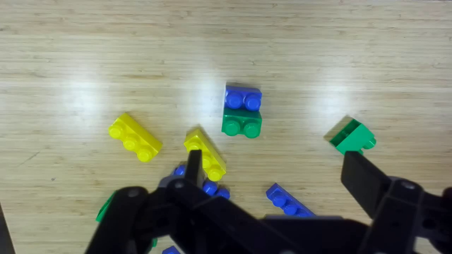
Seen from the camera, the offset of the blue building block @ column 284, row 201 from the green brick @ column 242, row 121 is 92 mm right, 159 mm down and 110 mm forward.
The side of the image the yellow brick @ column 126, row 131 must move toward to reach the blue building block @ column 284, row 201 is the right.
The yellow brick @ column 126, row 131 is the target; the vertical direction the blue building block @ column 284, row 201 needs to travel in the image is up.
